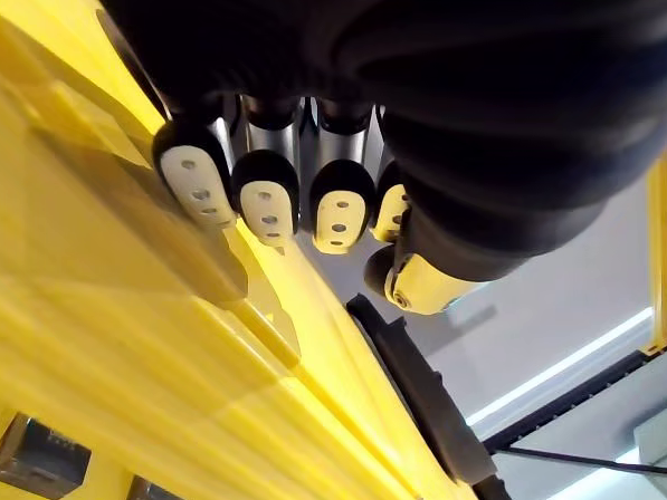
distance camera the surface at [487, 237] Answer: 0.066 m.
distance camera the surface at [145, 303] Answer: 0.078 m.
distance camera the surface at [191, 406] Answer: 0.097 m.
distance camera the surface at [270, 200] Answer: 0.099 m.
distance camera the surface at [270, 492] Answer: 0.104 m.
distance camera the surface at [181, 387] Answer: 0.094 m.
